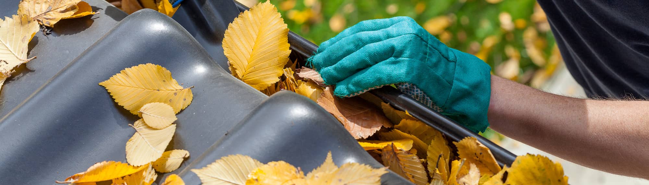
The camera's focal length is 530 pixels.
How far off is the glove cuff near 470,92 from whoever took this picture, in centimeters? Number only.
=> 62.4
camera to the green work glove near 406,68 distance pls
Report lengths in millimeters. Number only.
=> 586
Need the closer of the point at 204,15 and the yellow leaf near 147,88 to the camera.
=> yellow leaf near 147,88
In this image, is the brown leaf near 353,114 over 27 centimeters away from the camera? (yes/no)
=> yes
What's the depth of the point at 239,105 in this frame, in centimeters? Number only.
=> 53.5
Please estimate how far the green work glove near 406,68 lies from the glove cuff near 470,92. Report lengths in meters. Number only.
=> 0.093
